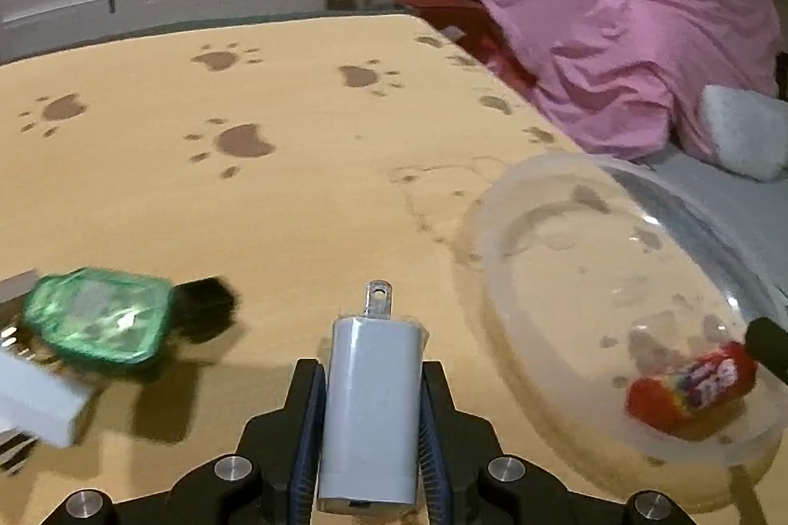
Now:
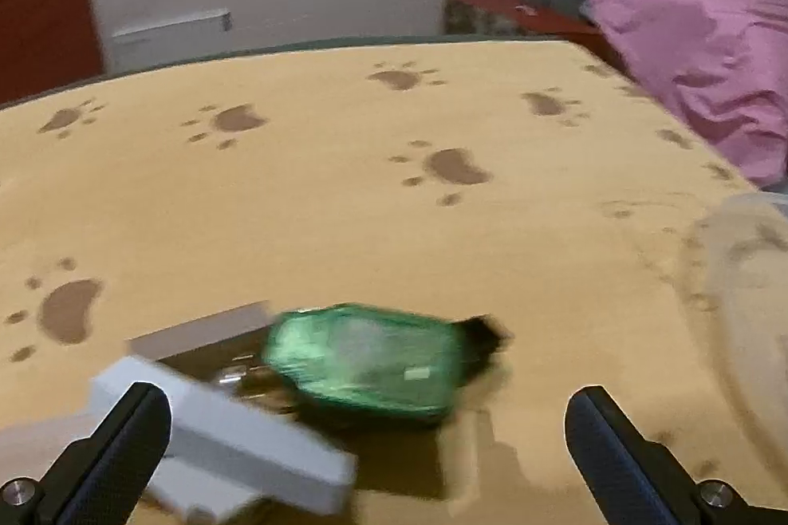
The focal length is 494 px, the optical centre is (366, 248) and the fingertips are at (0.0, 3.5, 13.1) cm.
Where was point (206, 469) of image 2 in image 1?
out of view
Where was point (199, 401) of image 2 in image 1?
out of view
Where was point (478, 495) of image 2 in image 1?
[197, 438]
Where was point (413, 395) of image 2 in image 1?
[124, 344]
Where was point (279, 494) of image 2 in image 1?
[27, 428]
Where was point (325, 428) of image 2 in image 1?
[78, 377]
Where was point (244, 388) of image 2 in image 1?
[18, 343]
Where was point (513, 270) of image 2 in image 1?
[276, 236]
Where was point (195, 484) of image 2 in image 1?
out of view
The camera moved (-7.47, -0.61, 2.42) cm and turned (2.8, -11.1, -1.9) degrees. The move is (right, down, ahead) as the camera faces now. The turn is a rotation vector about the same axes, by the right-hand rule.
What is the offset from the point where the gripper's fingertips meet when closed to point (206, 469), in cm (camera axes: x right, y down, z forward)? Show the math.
Same point in image 1: out of view, so can't triangulate
Depth ≈ 14.3 cm
Right of the camera ≈ -5.2 cm
Down from the camera ≈ 7.2 cm
From the fingertips = (right, down, depth) - fingertips = (-5.2, 7.2, 14.3) - (0.0, 3.5, 13.1) = (-5.2, 3.7, 1.2) cm
If I closed now, would that point be between the fingertips? no
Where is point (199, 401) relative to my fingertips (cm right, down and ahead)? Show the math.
Same point in image 1: out of view, so can't triangulate
Depth ≈ 16.0 cm
Right of the camera ≈ -5.8 cm
Down from the camera ≈ 5.3 cm
From the fingertips = (right, down, depth) - fingertips = (-5.8, 5.3, 16.0) - (0.0, 3.5, 13.1) = (-5.8, 1.8, 2.9) cm
If I closed now, would that point be between the fingertips? no
